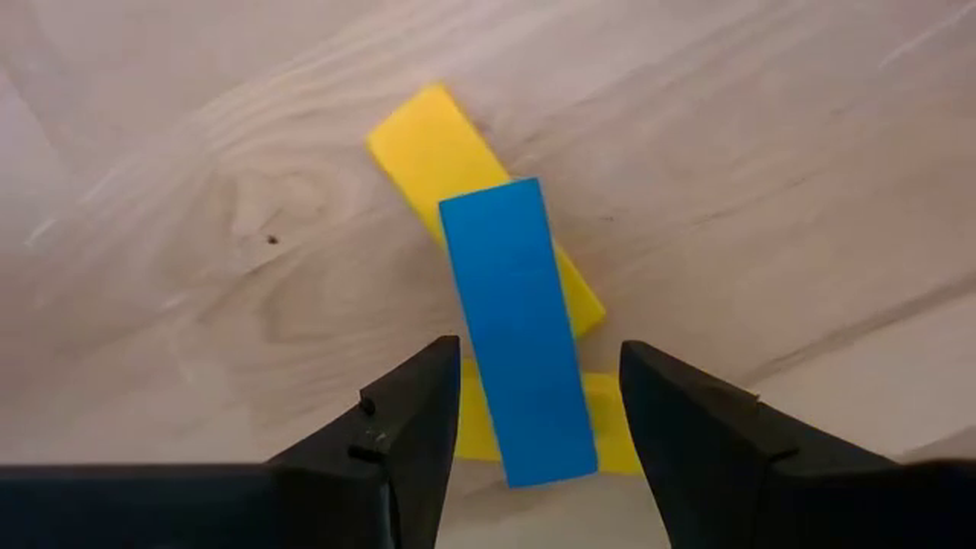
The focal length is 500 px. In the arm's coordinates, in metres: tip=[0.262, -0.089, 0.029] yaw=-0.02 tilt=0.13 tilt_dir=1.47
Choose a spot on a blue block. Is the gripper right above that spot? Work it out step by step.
Blue block: pixel (517, 327)
Spot straight below the gripper: (534, 350)
Offset right in the picture ≈ -0.004 m
Offset up in the picture ≈ 0.006 m
Picture right, in the arm's axes = (cos(yaw), sin(yaw)) = (cos(-0.02), sin(-0.02)) = (1.000, -0.020)
Picture up, in the arm's axes = (-sin(yaw), cos(yaw)) = (0.020, 1.000)
Move = offset right × picture right + offset up × picture up = -0.004 × (1.000, -0.020) + 0.006 × (0.020, 1.000) = (-0.004, 0.006) m
New position = tip + move = (0.262, -0.089) + (-0.004, 0.006) = (0.258, -0.083) m
Length of the move = √((-0.004)² + 0.006²) = 0.007 m
Lined up (within 0.02 m)? 0.007 < 0.02, so yes
